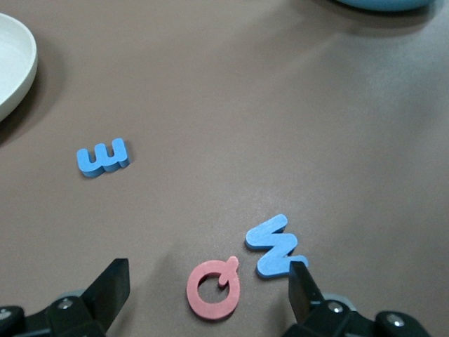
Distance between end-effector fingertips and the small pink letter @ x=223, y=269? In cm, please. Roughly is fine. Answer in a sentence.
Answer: The small pink letter @ x=223, y=269 lies roughly 1 cm from the fingertips.
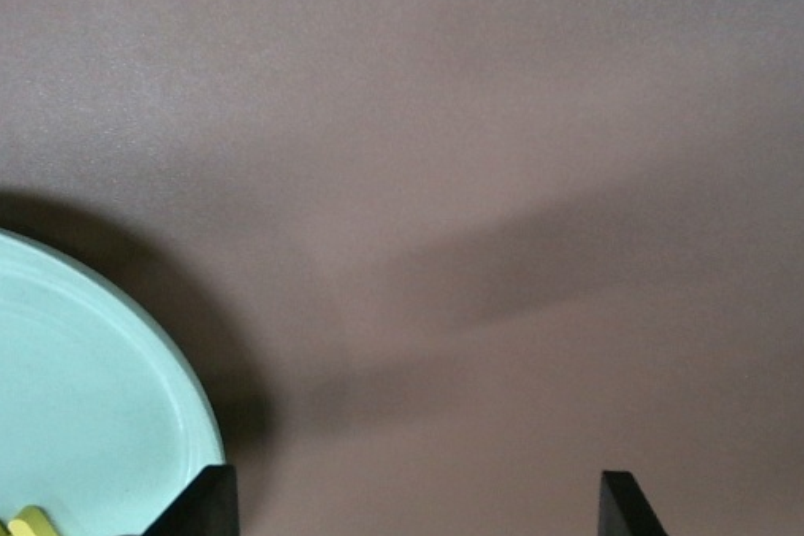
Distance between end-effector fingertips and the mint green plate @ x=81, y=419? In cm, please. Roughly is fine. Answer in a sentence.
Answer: The mint green plate @ x=81, y=419 lies roughly 17 cm from the fingertips.
